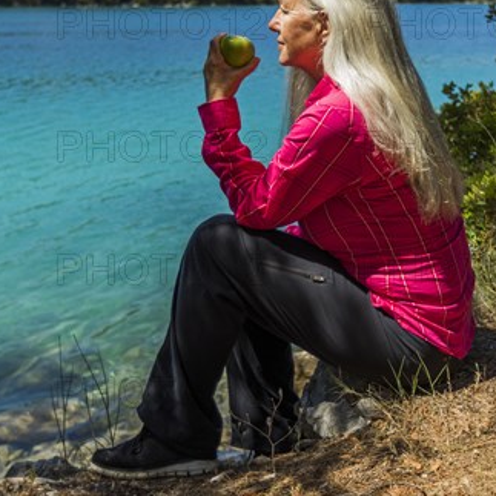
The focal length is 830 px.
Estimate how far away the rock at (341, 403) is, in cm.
317.2
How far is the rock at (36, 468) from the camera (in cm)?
336.7
